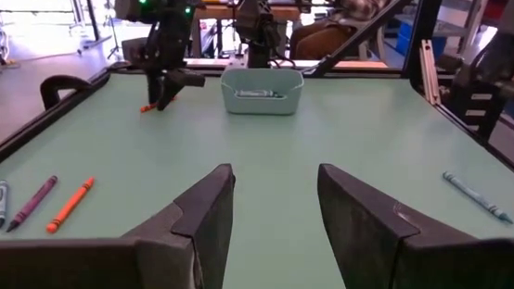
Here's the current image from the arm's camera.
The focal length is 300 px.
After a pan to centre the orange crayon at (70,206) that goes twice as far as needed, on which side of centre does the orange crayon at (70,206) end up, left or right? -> right
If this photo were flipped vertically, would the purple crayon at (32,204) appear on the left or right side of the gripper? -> left
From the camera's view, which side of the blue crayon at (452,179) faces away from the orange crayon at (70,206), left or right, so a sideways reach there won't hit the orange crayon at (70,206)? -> right
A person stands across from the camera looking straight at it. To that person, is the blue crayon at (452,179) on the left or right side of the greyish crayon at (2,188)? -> left
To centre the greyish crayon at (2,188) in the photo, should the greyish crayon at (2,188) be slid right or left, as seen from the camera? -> right
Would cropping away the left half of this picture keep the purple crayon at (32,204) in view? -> no
